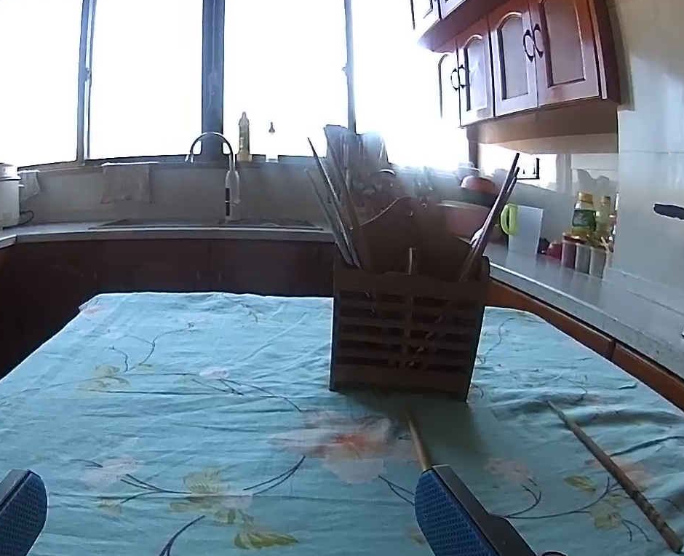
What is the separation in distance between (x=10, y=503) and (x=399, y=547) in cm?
21.1

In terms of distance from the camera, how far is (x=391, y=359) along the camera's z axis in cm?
41.7

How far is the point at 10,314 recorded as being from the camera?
1234mm

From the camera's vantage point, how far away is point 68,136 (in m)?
1.870

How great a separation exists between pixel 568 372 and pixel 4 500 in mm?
589

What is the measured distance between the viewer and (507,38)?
135.6 cm

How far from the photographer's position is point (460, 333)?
414 mm

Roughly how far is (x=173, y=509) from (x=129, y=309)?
451 mm

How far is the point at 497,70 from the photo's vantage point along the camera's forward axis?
4.739 feet

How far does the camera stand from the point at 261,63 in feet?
6.600

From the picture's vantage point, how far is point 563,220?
60.38 inches

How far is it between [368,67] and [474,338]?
6.647ft

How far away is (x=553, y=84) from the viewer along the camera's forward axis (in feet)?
3.750

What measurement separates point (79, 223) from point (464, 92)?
169.8 cm

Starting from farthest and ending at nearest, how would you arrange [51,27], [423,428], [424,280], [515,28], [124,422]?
[51,27] → [515,28] → [424,280] → [423,428] → [124,422]

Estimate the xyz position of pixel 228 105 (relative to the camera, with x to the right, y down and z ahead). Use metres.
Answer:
(-0.501, -0.843, 2.008)

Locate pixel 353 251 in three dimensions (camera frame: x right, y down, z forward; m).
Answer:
(0.010, -0.024, 0.405)

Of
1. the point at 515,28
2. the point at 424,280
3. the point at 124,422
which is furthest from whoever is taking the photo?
the point at 515,28

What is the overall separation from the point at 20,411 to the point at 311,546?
266mm

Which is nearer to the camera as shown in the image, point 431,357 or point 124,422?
point 124,422

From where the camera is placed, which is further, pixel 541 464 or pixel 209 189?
pixel 209 189

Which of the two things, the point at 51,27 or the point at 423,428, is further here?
the point at 51,27

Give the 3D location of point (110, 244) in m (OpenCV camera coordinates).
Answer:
(-0.745, -0.128, 1.328)
